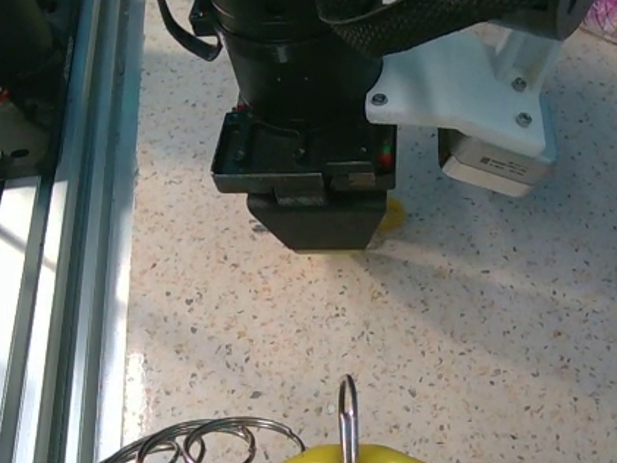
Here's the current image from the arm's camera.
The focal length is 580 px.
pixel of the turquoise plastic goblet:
Not in the image
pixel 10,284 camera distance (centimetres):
31.4
